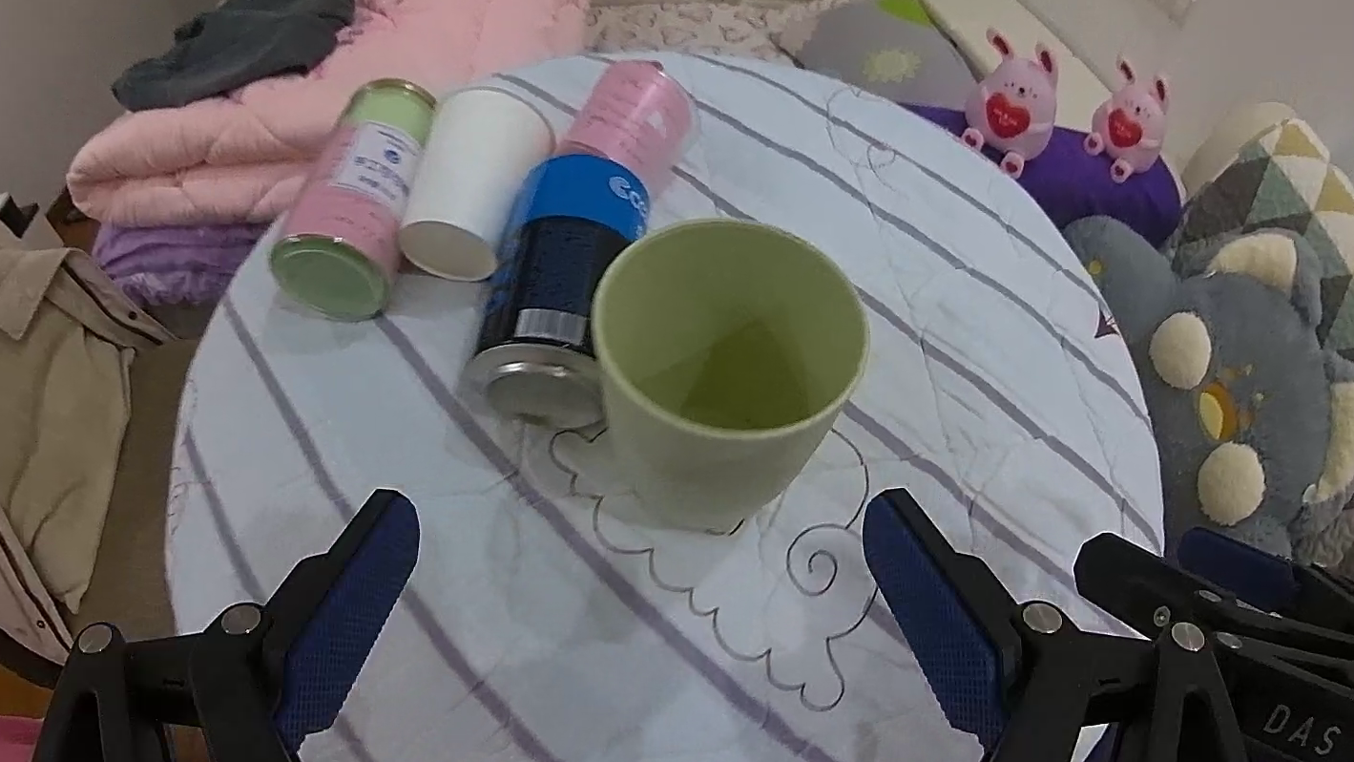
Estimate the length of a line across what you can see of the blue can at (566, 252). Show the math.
Actual span ≈ 12.3 cm
Edges: (526, 420), (591, 155)
Span in the image = √((591 - 526)² + (420 - 155)²) = 273 px
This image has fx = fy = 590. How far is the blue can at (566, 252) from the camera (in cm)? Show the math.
Depth = focal length · actual span / span in the image = 590 · 12.3 / 273 = 26.6 cm
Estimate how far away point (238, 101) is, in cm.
71.4
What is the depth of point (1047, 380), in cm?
26.1
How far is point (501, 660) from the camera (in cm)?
19.4
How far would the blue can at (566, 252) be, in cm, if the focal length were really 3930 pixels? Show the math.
Depth = focal length · actual span / span in the image = 3930 · 12.3 / 273 = 177.1 cm
